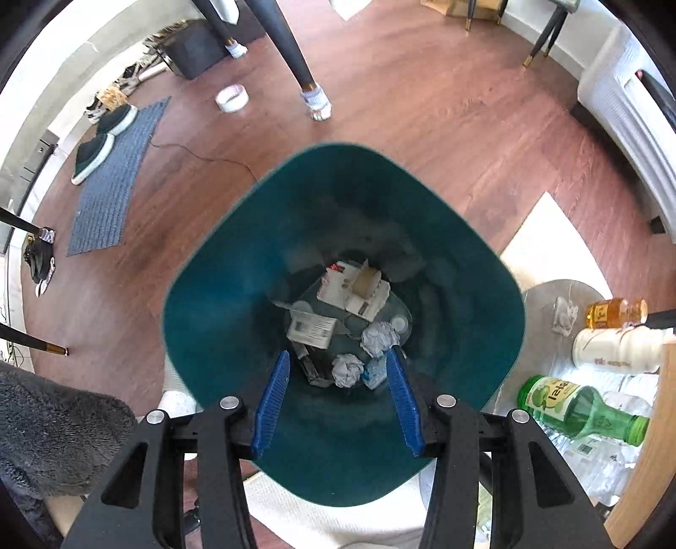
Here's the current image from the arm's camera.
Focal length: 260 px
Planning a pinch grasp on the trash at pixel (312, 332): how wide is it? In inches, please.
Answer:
About 1.8 inches.
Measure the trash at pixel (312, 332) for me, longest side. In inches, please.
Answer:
Around 2.7 inches long.
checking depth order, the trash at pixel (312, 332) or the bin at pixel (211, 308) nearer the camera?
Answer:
Closer: the bin
